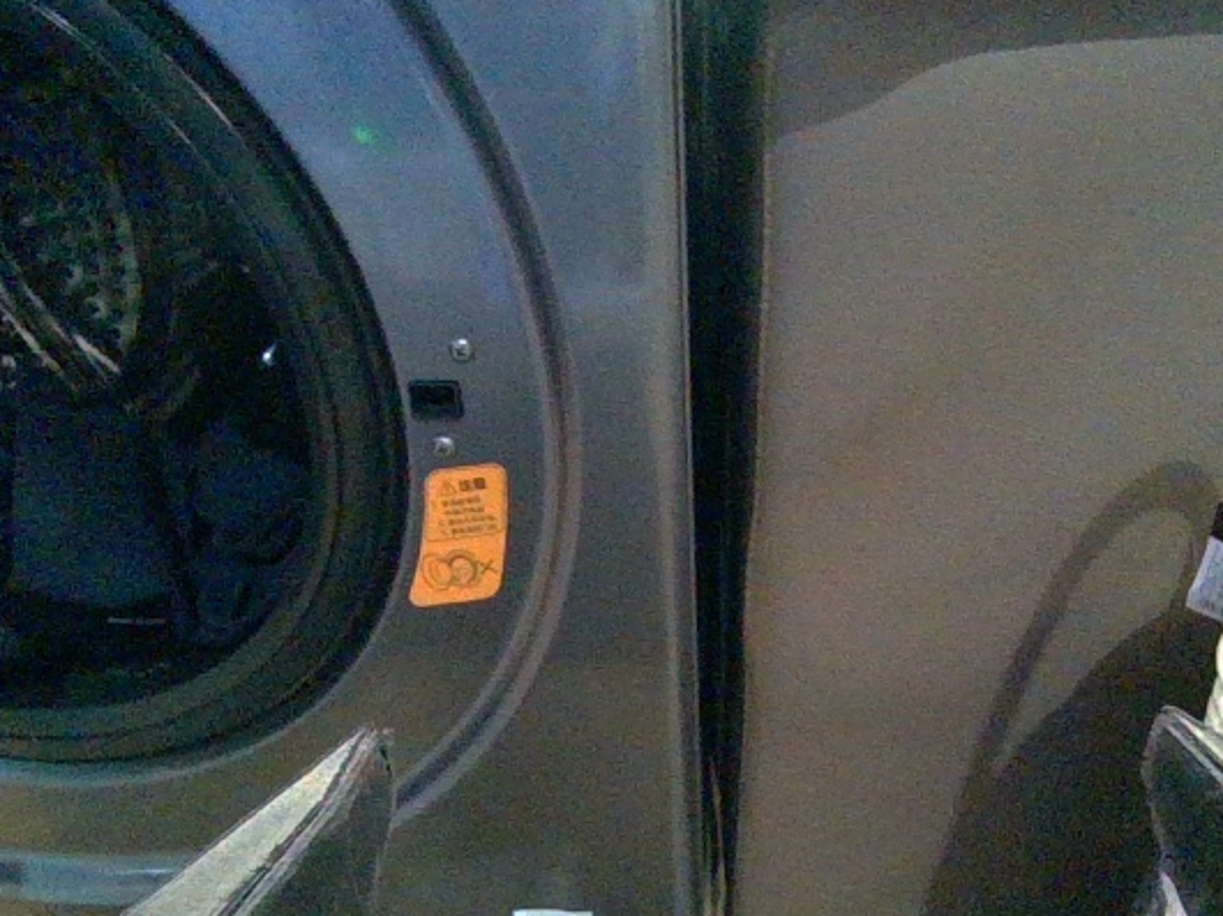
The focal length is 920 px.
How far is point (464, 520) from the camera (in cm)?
35.0
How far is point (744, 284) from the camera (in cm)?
33.5
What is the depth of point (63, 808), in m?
0.437
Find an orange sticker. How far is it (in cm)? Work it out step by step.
Pixel: (464, 547)
Edge pixels: (425, 532), (506, 539)
Size in pixels = sqrt((506 - 425)**2 + (539 - 532)**2) = 81 px
Real size ~ 3.1 cm
Depth = focal length * real size / size in pixels = 920 * 3.1 / 81 = 35.2 cm
